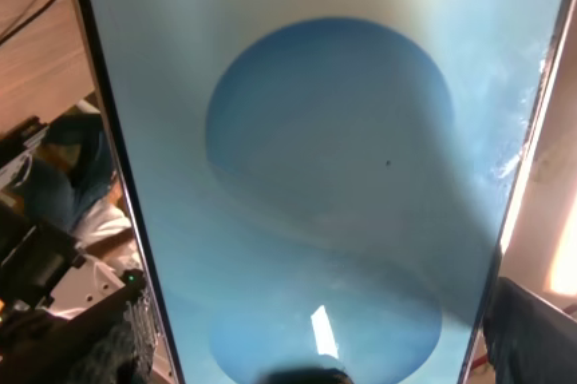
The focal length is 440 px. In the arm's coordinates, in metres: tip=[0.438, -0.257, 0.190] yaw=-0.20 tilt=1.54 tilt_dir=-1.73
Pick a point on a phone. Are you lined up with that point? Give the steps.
Phone: at (321, 36)
Going straight down, the gripper lands at: (320, 299)
Gap right in the picture ≈ 0.045 m
Gap up in the picture ≈ 0.007 m
Picture right, in the arm's axes = (cos(yaw), sin(yaw)) = (cos(-0.20), sin(-0.20)) = (0.980, -0.199)
Picture up, in the arm's axes = (-sin(yaw), cos(yaw)) = (0.199, 0.980)
Move = gap right · picture right + gap up · picture up = 0.045 · (0.980, -0.199) + 0.007 · (0.199, 0.980) = (0.045, -0.002) m
Target = tip + move = (0.438, -0.257) + (0.045, -0.002) = (0.483, -0.259) m
Length of the move = √(0.045² + (-0.002)²) = 0.045 m
Lined up (within 0.02 m)? 0.045 ≥ 0.02, so no
